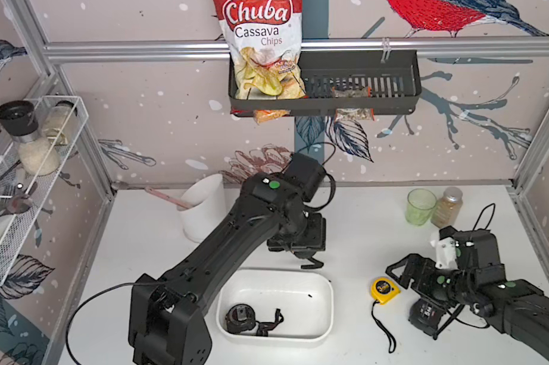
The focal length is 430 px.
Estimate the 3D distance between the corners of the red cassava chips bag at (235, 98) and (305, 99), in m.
0.146
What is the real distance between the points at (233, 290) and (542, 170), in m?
0.897
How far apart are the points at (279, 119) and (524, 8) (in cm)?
57.1
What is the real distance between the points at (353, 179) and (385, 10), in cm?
47.2
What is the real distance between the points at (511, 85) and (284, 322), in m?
0.806
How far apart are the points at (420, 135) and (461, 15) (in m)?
0.330
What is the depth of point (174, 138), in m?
1.166
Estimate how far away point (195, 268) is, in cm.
54.4
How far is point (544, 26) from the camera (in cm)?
94.4
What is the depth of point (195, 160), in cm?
122.6
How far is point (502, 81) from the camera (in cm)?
106.2
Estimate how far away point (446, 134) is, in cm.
119.6
